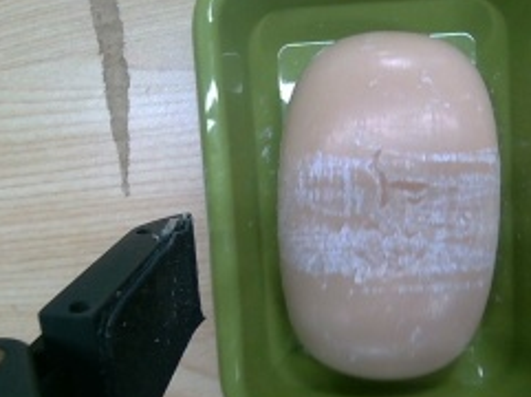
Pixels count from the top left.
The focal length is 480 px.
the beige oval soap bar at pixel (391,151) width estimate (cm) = 5.6
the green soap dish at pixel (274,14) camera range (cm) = 13.5
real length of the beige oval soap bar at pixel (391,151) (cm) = 9.0
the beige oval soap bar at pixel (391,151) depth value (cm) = 11.6
